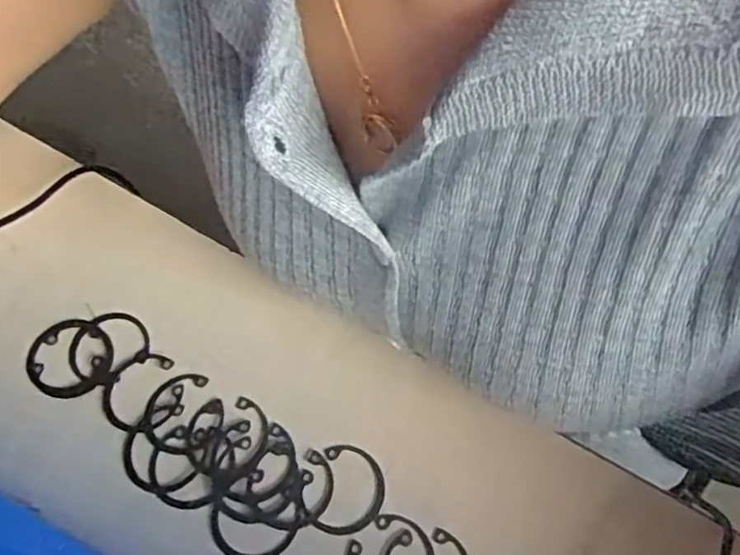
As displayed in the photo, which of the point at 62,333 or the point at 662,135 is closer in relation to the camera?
the point at 662,135

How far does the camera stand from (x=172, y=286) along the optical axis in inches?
12.70

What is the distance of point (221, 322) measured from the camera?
312mm

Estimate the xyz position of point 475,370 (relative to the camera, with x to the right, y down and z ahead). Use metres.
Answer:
(0.040, 0.036, 0.246)

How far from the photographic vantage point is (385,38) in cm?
17.7

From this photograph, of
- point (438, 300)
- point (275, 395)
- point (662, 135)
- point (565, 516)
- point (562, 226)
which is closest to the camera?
point (662, 135)

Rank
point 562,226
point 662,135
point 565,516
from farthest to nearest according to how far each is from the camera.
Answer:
point 565,516
point 562,226
point 662,135

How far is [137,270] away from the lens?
1.076 feet

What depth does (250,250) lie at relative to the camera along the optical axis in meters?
0.283

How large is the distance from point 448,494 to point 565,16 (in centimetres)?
19.8

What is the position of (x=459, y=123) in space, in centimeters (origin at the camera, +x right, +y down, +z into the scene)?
(2.3, -3.9, 16.2)

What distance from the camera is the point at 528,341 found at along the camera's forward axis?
8.62 inches

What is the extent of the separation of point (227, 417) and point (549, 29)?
0.703ft

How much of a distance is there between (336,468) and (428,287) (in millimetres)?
95

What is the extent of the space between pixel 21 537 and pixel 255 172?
0.176 meters

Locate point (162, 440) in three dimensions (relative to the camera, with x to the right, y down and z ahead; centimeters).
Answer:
(-9.1, 7.1, 28.6)

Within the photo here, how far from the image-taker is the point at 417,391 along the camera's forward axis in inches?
11.42

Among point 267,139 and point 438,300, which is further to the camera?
point 438,300

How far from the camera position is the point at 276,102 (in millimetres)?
186

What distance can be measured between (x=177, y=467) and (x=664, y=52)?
0.794 feet

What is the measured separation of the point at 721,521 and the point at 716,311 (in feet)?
0.414

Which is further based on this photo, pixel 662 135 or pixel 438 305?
pixel 438 305

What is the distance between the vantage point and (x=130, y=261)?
1.083 feet
